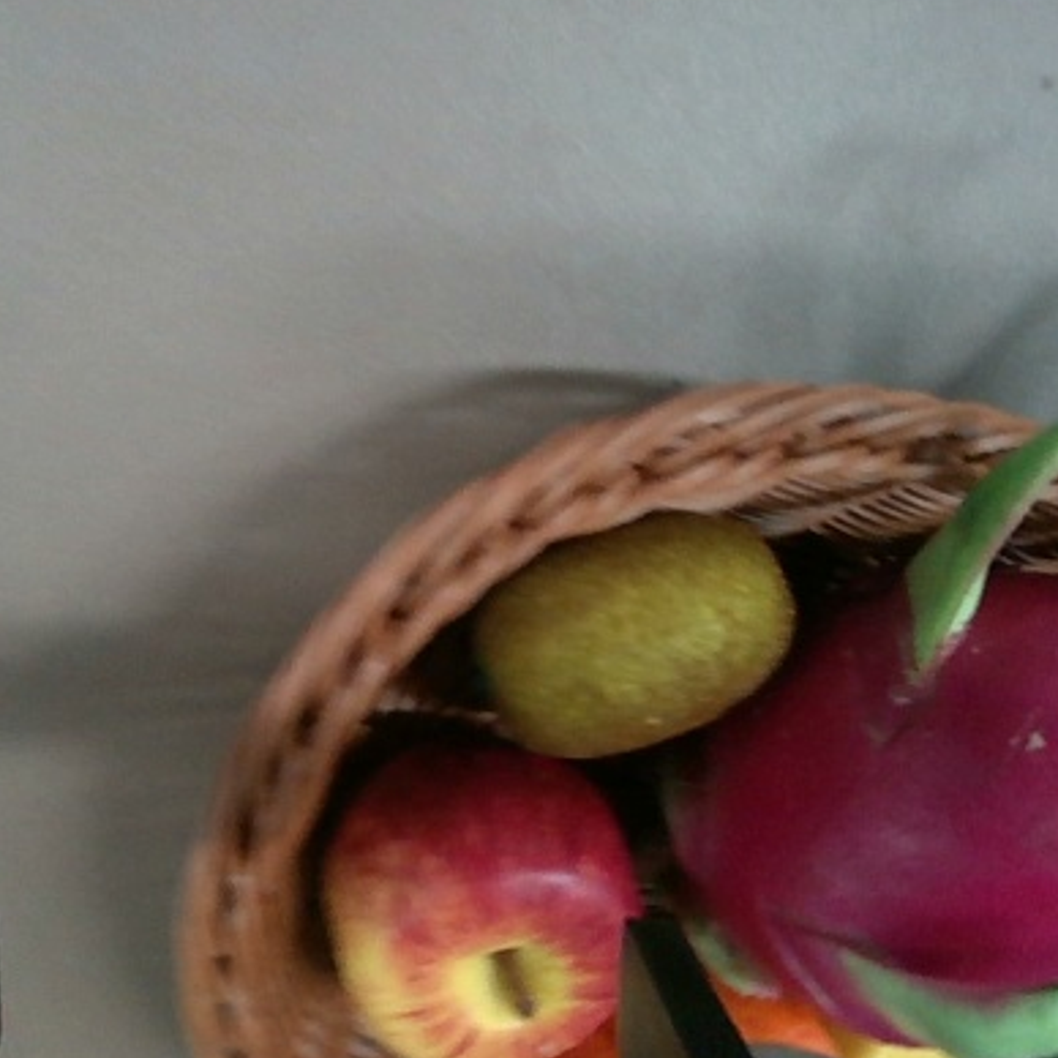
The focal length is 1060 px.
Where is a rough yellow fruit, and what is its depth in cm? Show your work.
Location: (631, 633)
Edges: (488, 683), (786, 584)
Apparent size = √((786 − 488)² + (683 − 584)²) = 314 px
True size ≈ 6.4 cm
Depth = focal length × true size ÷ apparent size = 1060 × 6.4 ÷ 314 = 21.6 cm
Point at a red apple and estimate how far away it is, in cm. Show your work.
Location: (481, 893)
Edges: (333, 939), (634, 872)
Apparent size = √((634 − 333)² + (939 − 872)²) = 308 px
True size ≈ 6.7 cm
Depth = focal length × true size ÷ apparent size = 1060 × 6.7 ÷ 308 = 23.1 cm
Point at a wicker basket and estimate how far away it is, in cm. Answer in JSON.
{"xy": [854, 470], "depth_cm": 20.4}
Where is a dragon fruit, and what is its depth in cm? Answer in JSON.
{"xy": [958, 833], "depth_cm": 19.2}
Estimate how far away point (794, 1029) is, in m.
0.247
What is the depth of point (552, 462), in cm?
19.2
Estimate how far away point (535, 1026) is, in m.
0.228
